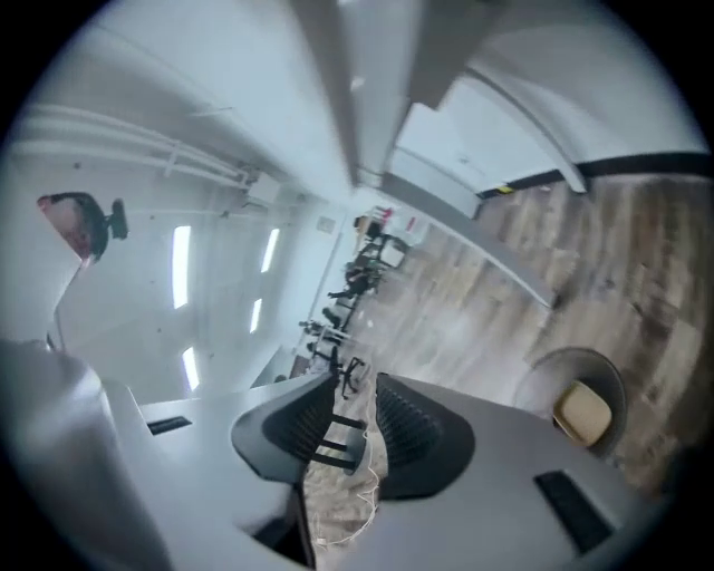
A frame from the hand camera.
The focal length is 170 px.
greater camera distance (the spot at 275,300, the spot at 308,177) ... spot at 275,300
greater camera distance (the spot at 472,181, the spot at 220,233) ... spot at 220,233
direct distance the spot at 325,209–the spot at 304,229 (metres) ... 0.89
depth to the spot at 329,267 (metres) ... 5.10
